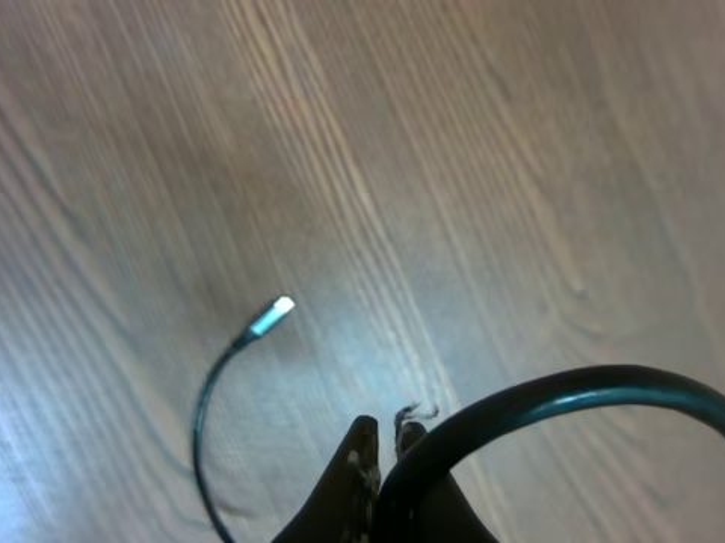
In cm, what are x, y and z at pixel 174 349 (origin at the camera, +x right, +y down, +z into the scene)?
(-11.0, 4.6, 29.6)

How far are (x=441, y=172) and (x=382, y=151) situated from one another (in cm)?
4.3

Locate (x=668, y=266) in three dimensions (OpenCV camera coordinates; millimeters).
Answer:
(239, -4, 366)

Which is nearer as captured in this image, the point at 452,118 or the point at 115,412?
the point at 115,412

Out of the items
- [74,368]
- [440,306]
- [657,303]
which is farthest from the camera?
[657,303]

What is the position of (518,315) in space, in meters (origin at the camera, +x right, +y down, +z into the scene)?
(0.111, 0.031, 0.340)

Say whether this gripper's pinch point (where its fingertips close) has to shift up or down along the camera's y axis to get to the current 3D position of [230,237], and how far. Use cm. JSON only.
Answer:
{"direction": "up", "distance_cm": 5.4}

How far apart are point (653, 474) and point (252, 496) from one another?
0.973 feet

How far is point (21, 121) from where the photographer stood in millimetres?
283

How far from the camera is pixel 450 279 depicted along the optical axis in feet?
1.08

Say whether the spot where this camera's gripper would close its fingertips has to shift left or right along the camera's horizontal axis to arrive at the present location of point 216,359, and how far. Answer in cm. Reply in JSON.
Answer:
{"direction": "left", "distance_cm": 9.2}

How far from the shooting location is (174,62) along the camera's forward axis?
0.30m

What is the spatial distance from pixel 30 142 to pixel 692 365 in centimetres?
47.6

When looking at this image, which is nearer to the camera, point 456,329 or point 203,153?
point 203,153

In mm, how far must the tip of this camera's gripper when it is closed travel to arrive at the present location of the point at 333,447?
232

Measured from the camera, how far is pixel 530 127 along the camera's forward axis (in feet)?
1.13

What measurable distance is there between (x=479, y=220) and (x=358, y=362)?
0.415 feet

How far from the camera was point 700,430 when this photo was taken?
0.37 m

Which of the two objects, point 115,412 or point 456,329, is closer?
point 115,412

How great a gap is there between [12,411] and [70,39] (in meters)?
0.21

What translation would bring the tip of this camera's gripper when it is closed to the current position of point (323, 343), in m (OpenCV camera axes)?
(-0.030, 0.011, 0.217)

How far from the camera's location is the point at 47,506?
28.2 cm

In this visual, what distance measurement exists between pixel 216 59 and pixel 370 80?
9.6cm

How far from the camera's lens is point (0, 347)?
0.916 ft

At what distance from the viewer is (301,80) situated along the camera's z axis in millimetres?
313

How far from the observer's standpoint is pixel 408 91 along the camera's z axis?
327 mm

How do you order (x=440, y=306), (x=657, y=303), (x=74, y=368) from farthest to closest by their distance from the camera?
(x=657, y=303)
(x=440, y=306)
(x=74, y=368)
